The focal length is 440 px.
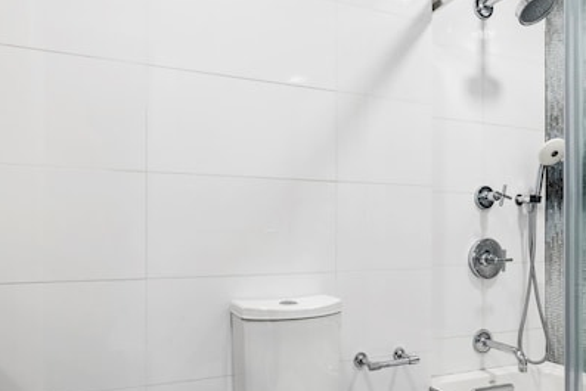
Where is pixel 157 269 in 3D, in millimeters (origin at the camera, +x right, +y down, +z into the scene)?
(-390, 215, 1251)

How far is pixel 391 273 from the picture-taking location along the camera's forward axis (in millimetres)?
1558

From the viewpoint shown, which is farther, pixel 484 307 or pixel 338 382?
pixel 484 307

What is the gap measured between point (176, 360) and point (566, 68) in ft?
4.44

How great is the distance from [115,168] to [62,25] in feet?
1.30

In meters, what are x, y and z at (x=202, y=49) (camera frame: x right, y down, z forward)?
(-0.27, -0.43, 1.37)

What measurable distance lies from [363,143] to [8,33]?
42.3 inches

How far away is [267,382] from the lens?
1196 millimetres

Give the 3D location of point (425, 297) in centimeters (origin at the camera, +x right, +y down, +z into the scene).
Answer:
(49, 38, 161)

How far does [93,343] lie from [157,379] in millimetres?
205

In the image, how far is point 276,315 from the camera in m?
1.21

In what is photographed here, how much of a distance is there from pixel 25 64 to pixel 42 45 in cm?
7

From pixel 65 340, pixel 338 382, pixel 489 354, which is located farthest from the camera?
pixel 489 354

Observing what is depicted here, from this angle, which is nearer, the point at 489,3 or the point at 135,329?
the point at 135,329

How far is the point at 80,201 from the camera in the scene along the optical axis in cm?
120

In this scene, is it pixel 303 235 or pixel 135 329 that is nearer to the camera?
pixel 135 329

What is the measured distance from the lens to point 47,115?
1190mm

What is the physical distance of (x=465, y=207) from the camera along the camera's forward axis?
73.0 inches

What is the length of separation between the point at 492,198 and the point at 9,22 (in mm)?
1770

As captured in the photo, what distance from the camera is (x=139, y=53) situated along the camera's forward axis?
1.29 m

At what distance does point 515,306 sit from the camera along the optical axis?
1.92 metres

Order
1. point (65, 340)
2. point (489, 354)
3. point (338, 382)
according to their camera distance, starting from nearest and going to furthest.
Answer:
1. point (65, 340)
2. point (338, 382)
3. point (489, 354)

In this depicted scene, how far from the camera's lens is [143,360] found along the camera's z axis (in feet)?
3.96
